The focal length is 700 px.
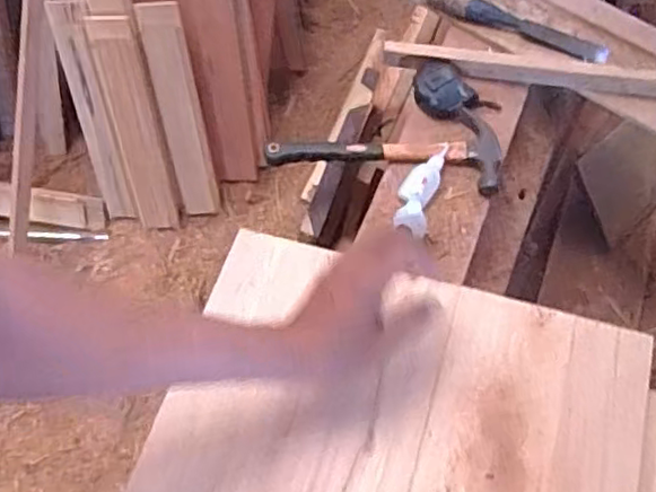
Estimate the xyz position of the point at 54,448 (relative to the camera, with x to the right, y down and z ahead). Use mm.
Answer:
(-530, 393, 1459)

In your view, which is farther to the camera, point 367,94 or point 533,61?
point 367,94

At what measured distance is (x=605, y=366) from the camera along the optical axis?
0.615 m

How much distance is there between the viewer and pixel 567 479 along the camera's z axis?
0.578m

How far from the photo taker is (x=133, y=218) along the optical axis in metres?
1.617

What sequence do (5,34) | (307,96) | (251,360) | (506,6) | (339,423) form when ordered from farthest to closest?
(307,96) → (5,34) → (506,6) → (339,423) → (251,360)

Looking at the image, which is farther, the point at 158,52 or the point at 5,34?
the point at 5,34

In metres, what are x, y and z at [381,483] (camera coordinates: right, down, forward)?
(0.044, 0.193, 0.584)

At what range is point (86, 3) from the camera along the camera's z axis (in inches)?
51.89

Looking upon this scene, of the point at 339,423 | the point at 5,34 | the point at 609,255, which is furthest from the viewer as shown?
the point at 5,34

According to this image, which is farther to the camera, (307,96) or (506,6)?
(307,96)

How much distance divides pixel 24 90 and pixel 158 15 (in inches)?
22.67

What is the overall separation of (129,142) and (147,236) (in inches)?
8.96

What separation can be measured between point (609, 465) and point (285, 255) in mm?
341

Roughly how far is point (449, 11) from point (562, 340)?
0.501 m

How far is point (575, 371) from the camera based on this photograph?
2.014 feet

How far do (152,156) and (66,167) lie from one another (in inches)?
13.66

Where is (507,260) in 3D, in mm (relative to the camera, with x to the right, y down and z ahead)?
(224, 17, 857)

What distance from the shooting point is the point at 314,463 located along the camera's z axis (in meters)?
0.594

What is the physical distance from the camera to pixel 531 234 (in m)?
1.230

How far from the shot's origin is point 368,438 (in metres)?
0.600

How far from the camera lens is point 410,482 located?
0.582m

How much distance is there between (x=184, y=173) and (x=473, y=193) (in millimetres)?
887
